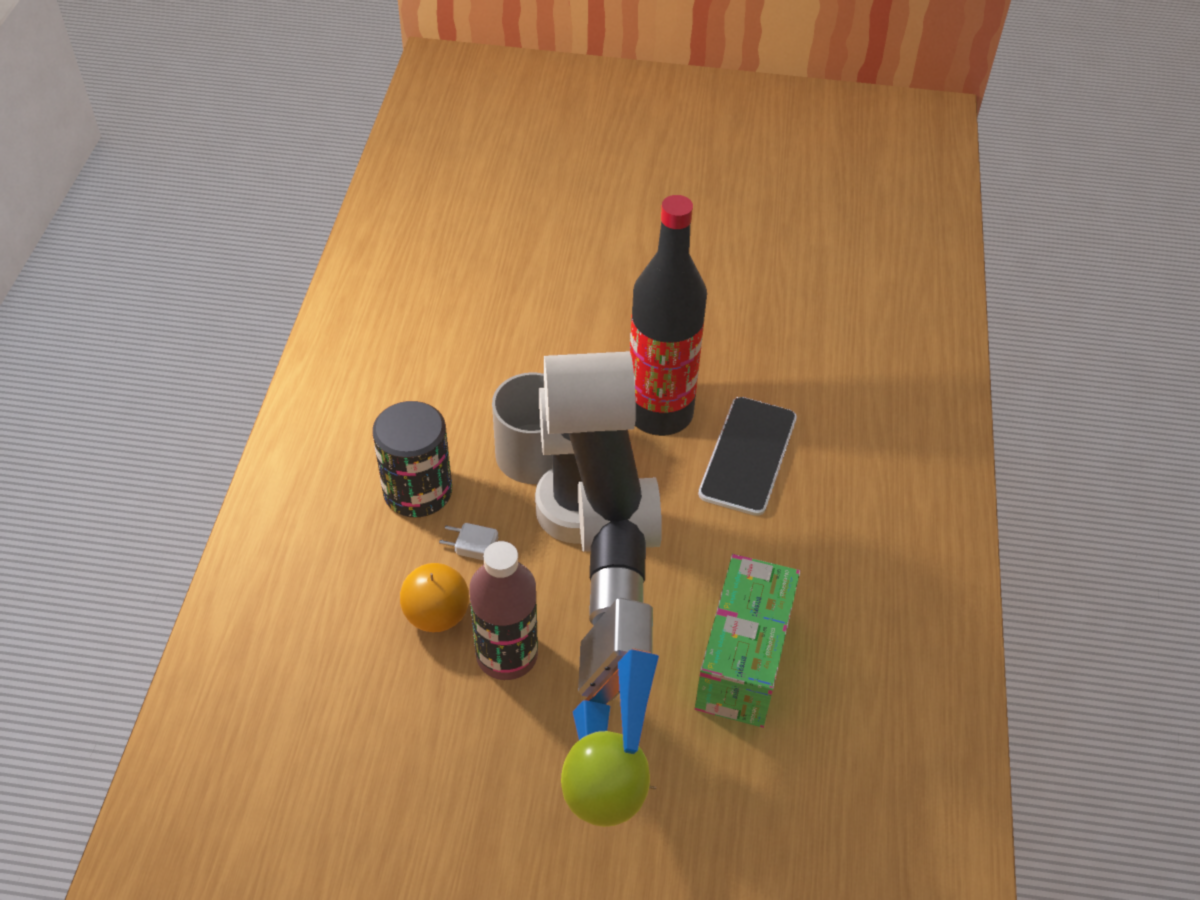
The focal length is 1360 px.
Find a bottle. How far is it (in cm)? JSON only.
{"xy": [504, 614], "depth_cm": 122.4}
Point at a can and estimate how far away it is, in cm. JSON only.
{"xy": [413, 458], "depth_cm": 135.3}
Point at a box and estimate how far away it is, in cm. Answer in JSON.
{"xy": [746, 640], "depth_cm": 126.1}
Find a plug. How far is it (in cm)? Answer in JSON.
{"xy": [472, 540], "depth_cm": 139.9}
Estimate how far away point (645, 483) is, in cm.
126.5
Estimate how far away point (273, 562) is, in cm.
139.6
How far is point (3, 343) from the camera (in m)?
2.515
